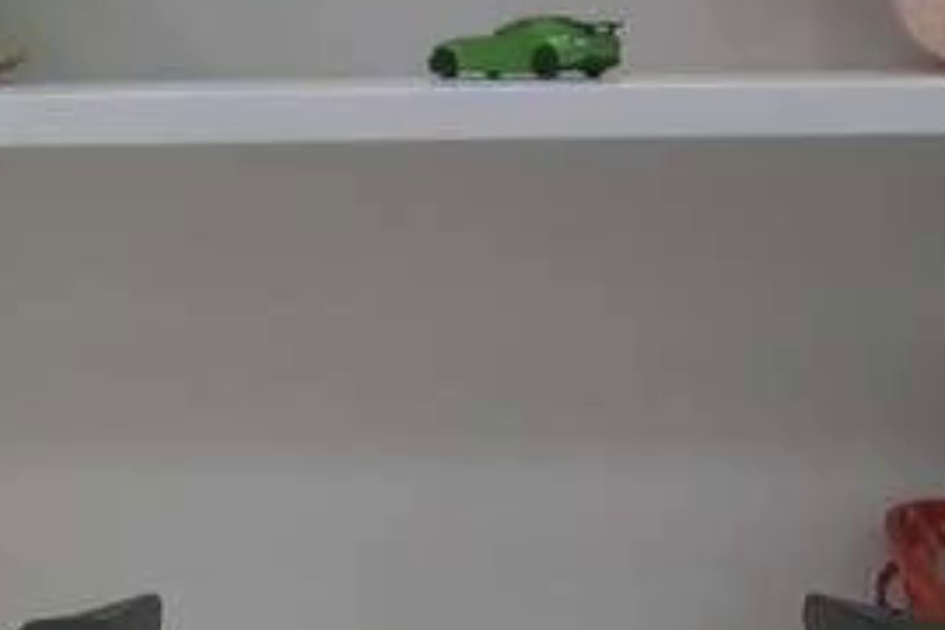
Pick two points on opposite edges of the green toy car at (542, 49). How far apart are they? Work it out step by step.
Physical size ≈ 7.7 cm
Opposite edges: (435, 49), (621, 49)
Apparent size = 621 − 435 = 186 px
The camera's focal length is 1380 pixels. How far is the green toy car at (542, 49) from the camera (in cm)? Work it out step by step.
Depth = focal length × physical size ÷ apparent size = 1380 × 7.7 ÷ 186 = 57.1 cm
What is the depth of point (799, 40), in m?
0.696
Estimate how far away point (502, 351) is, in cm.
73.5
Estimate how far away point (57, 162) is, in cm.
72.7
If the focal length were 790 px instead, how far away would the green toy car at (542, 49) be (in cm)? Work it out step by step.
Depth = focal length × physical size ÷ apparent size = 790 × 7.7 ÷ 186 = 32.7 cm
